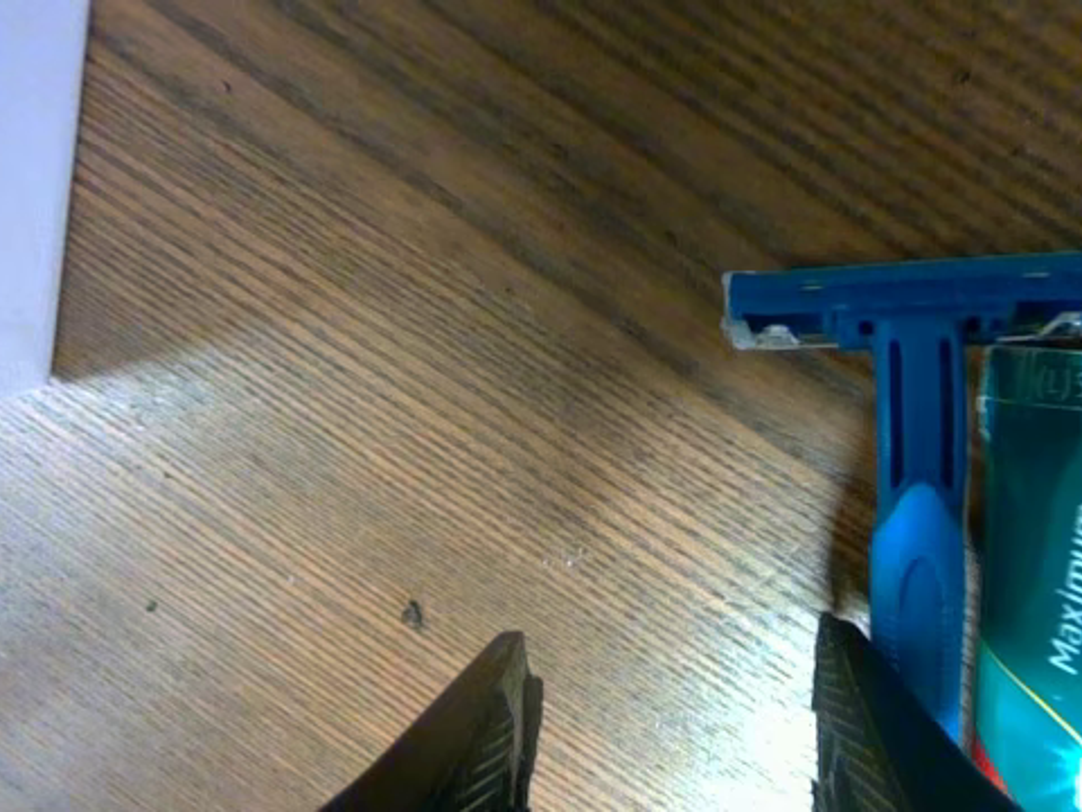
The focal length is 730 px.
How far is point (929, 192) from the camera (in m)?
0.085
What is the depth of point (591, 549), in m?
0.113
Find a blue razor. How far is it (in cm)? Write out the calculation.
Pixel: (905, 312)
Edges: (930, 262), (960, 689)
Size in pixels = √((960 − 930)² + (689 − 262)²) = 428 px
Real size ≈ 5.2 cm
Distance = focal length × real size / size in pixels = 730 × 5.2 / 428 = 8.9 cm
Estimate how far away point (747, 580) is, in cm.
10.8
